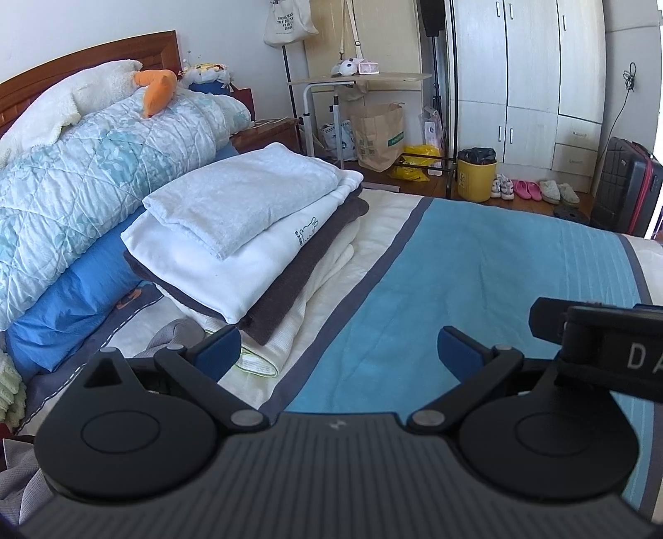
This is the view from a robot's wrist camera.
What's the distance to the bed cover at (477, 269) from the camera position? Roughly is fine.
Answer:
0.50 metres
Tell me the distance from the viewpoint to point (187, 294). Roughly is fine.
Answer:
0.36 metres
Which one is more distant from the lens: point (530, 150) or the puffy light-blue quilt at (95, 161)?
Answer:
point (530, 150)
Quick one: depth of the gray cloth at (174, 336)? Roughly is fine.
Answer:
0.41 metres
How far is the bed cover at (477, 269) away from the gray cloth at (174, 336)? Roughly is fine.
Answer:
0.50 metres
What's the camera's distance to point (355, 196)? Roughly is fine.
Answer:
0.54 metres
